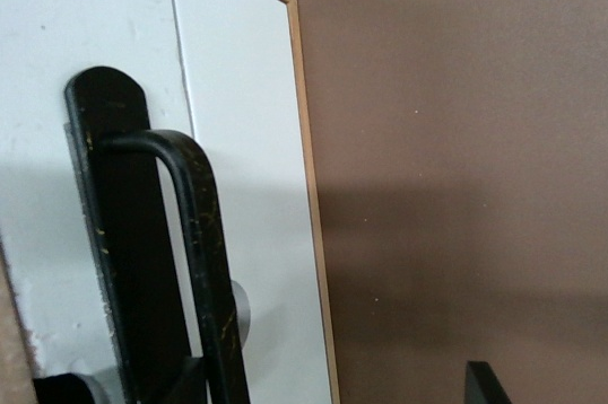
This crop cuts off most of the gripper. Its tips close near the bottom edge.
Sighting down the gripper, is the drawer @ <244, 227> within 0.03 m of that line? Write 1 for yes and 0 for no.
0
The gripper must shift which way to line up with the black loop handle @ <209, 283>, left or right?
left
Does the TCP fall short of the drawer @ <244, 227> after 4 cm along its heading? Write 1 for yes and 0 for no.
1
